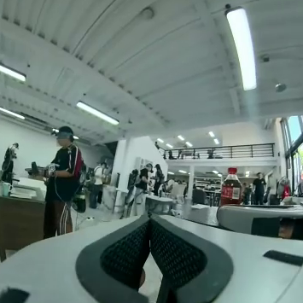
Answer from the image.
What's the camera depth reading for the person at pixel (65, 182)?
Approximately 1.31m.
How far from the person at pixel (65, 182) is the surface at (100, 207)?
Approximately 2.81m.
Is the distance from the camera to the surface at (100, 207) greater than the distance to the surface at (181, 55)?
Yep.
